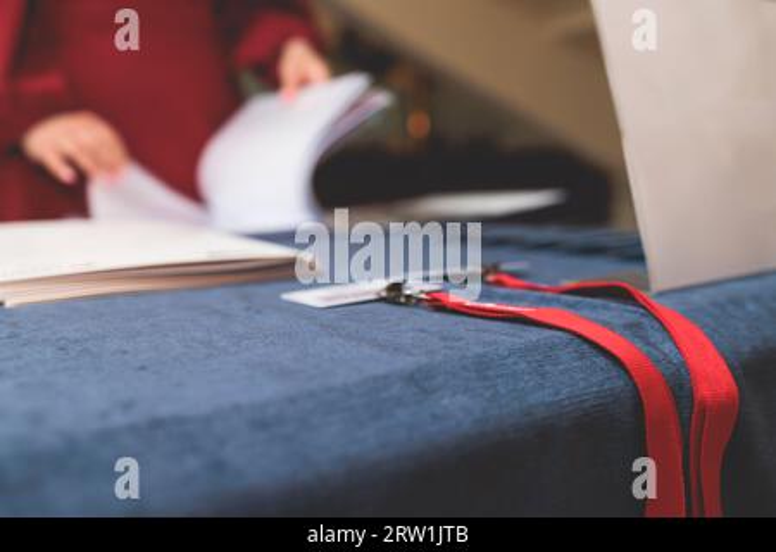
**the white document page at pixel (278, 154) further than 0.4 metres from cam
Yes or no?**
Yes.

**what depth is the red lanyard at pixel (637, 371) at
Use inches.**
Approx. 26.3 inches.

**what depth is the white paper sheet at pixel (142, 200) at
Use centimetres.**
Approx. 122.5 centimetres.

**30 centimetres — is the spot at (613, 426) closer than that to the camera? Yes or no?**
No.

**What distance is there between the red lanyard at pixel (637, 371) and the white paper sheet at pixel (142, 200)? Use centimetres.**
Approx. 69.5 centimetres.

